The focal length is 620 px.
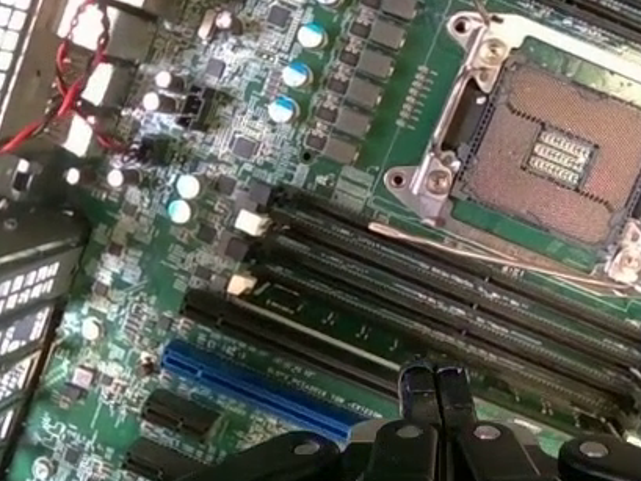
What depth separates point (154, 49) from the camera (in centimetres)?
21.6

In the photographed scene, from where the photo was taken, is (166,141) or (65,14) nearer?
(65,14)

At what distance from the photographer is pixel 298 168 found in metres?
0.215

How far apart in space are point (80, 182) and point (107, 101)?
0.099ft

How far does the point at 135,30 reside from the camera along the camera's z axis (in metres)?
0.203

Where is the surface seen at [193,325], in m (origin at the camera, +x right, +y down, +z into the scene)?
(-0.045, 0.030, 0.231)

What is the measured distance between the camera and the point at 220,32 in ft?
0.695

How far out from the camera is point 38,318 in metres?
0.227

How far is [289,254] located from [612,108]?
0.119 meters

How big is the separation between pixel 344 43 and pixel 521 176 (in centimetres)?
7.5

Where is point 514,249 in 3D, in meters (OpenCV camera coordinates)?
(0.066, 0.003, 0.206)

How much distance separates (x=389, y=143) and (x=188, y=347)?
0.335 ft

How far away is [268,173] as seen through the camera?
21.7cm

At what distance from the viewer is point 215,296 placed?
224 millimetres

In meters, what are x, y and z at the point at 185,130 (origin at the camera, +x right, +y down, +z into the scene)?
(-0.047, -0.039, 0.220)

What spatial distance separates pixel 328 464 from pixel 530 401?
129mm

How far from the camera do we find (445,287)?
8.21 inches

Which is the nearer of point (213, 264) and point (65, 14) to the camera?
point (65, 14)

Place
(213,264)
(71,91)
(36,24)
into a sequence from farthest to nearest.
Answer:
(213,264) → (71,91) → (36,24)

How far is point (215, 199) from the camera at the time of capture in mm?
222

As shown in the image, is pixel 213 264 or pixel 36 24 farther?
pixel 213 264

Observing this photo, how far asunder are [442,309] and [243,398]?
7.5cm

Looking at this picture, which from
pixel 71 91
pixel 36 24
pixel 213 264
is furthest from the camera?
pixel 213 264
